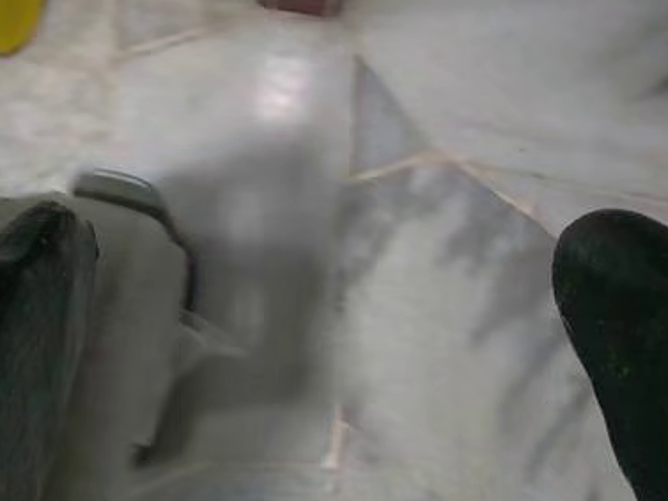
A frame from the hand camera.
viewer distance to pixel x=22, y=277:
0.074 m
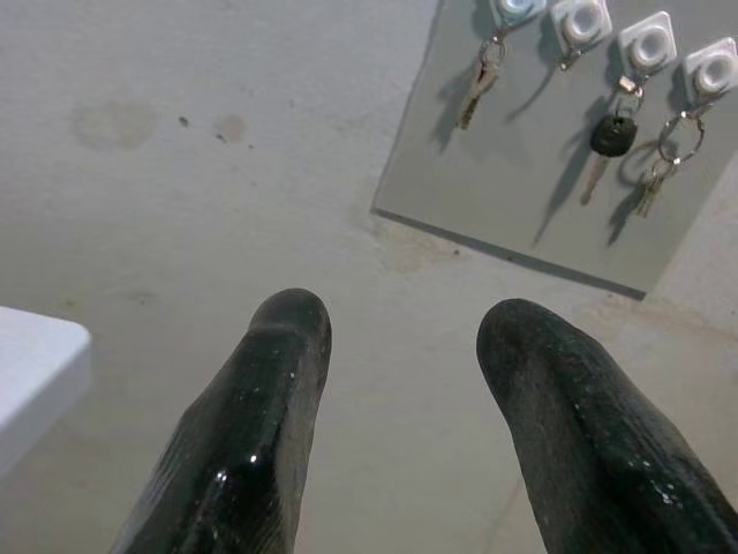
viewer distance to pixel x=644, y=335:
0.501 m
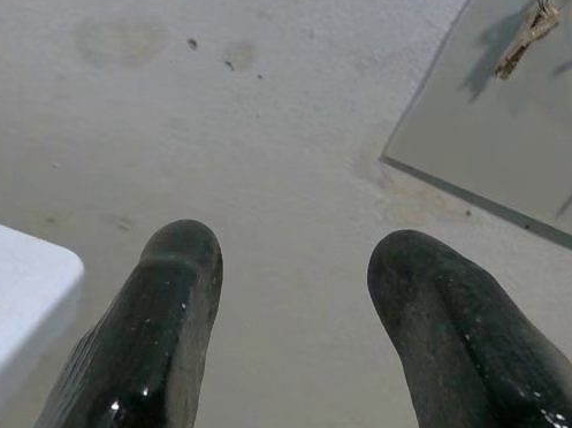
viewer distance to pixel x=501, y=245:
0.428 m
